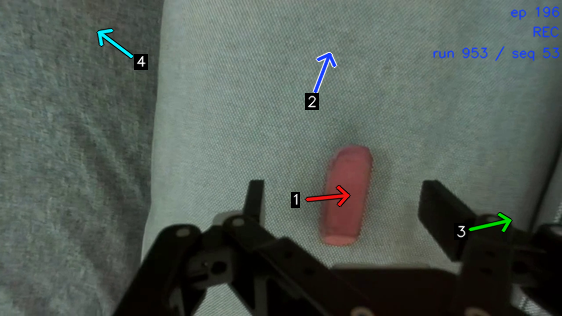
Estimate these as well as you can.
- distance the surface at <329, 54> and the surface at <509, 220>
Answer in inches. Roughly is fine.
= 6
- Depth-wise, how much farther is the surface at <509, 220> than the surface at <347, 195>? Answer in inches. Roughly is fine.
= 1
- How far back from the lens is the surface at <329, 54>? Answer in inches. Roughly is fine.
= 7
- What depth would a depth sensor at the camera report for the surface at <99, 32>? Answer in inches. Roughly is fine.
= 13
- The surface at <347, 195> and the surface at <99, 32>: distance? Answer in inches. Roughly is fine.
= 12
